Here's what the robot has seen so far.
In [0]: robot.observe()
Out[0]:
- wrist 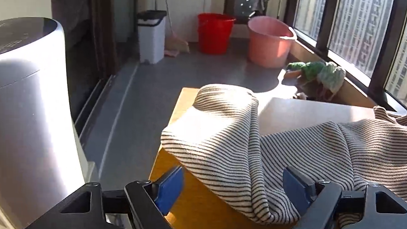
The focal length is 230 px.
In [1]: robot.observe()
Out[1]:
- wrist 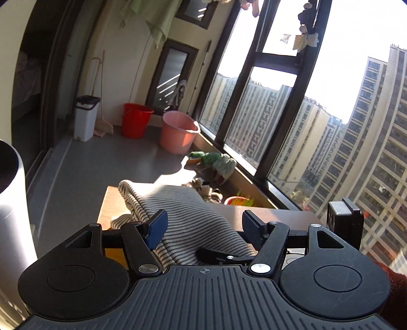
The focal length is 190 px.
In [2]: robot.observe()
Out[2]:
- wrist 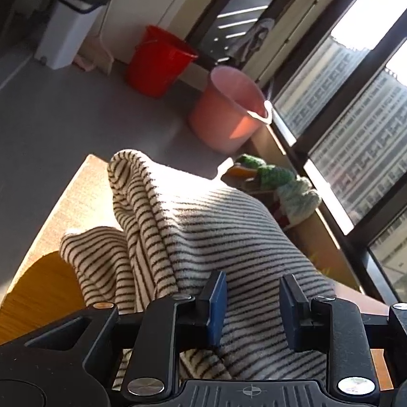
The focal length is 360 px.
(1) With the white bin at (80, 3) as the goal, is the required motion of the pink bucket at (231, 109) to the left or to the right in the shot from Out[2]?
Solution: Left.
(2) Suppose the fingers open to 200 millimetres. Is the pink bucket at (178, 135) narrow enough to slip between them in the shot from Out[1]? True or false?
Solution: False.
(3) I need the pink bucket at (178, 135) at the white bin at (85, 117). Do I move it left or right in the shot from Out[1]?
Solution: Left.
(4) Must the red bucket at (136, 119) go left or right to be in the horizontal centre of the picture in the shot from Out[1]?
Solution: Right.
